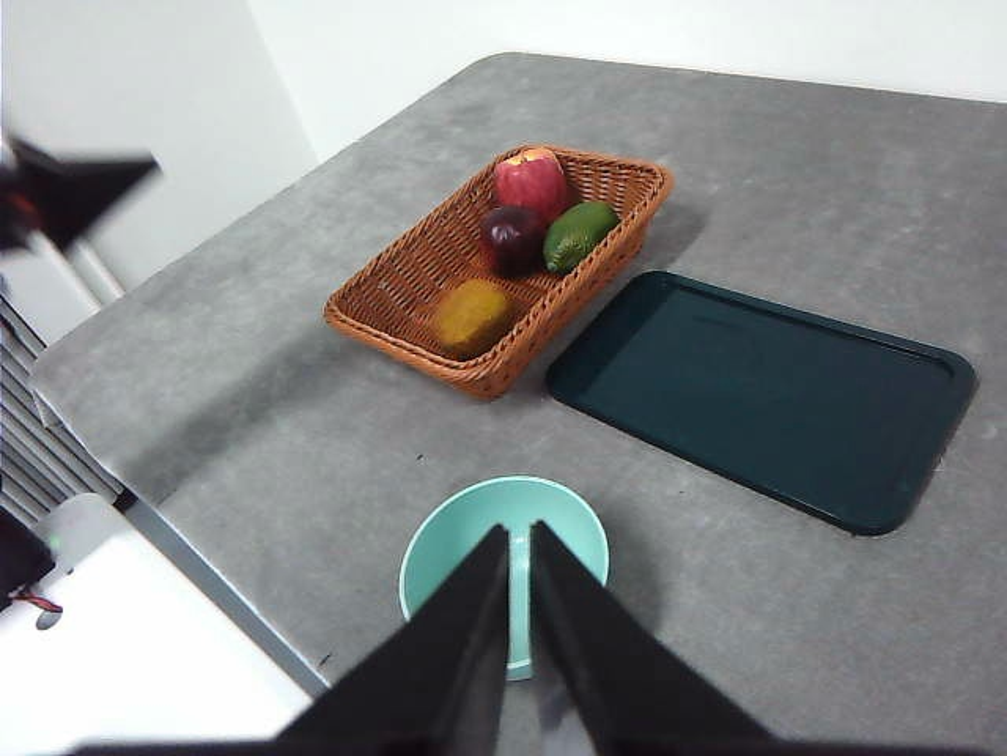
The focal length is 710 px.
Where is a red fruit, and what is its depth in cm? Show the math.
Position in the image: (529, 180)
Edge pixels: (497, 193), (565, 181)
Apparent size = sqrt((565 - 497)^2 + (193 - 181)^2) = 69 px
True size: about 6.5 cm
Distance from the camera = focal length * true size / apparent size = 710 * 6.5 / 69 = 66.9 cm
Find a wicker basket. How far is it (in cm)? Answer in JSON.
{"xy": [383, 307], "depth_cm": 63.4}
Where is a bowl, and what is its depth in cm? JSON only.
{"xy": [512, 503], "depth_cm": 43.3}
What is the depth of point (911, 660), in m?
0.367
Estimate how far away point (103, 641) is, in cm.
48.5
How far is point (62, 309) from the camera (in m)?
1.398
